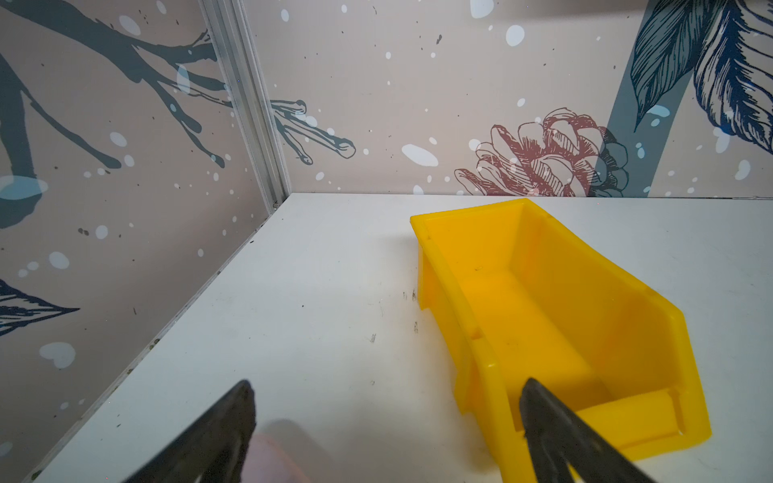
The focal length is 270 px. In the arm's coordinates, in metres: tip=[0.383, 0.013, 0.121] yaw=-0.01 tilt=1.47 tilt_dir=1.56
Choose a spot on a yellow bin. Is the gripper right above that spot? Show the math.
Yellow bin: pixel (540, 312)
Spot straight below the gripper: below the image
Gap right in the image ~ 0.141 m
Gap up in the image ~ 0.118 m
Image right, in the arm's axes = (cos(yaw), sin(yaw)) = (cos(-0.01), sin(-0.01)) = (1.000, -0.010)
Image up, in the arm's axes = (-sin(yaw), cos(yaw)) = (0.010, 1.000)
Move = gap right * image right + gap up * image up = 0.141 * (1.000, -0.010) + 0.118 * (0.010, 1.000) = (0.142, 0.117) m
Goal = tip + move = (0.383, 0.013) + (0.142, 0.117) = (0.525, 0.130) m
Length of the move = sqrt(0.142**2 + 0.117**2) = 0.184 m
Lined up (within 0.02 m)? 0.184 >= 0.02, so no
